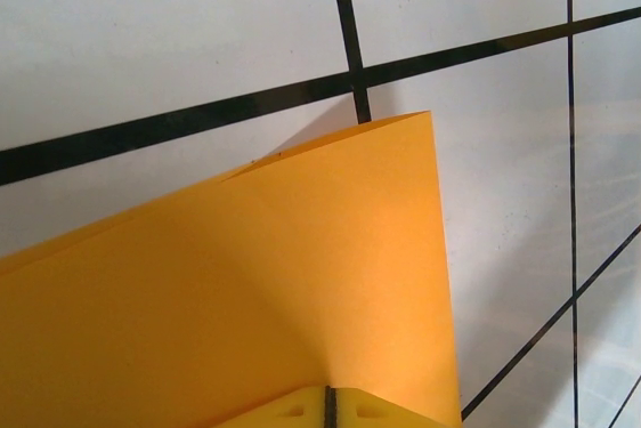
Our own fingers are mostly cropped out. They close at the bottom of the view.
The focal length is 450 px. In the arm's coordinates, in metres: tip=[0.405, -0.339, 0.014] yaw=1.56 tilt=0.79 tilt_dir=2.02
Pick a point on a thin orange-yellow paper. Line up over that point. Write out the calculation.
Thin orange-yellow paper: at (289, 273)
Spot straight below the gripper: (321, 404)
Offset right in the picture ≈ -0.011 m
Offset up in the picture ≈ 0.031 m
Picture right, in the arm's axes = (cos(yaw), sin(yaw)) = (cos(1.56), sin(1.56)) = (0.011, 1.000)
Picture up, in the arm's axes = (-sin(yaw), cos(yaw)) = (-1.000, 0.011)
Move = offset right × picture right + offset up × picture up = -0.011 × (0.011, 1.000) + 0.031 × (-1.000, 0.011) = (-0.031, -0.011) m
Goal = tip + move = (0.405, -0.339) + (-0.031, -0.011) = (0.374, -0.350) m
Distance to move = √((-0.031)² + (-0.011)²) = 0.033 m
Lined up to begin with (within 0.02 m)? 0.033 ≥ 0.02, so no
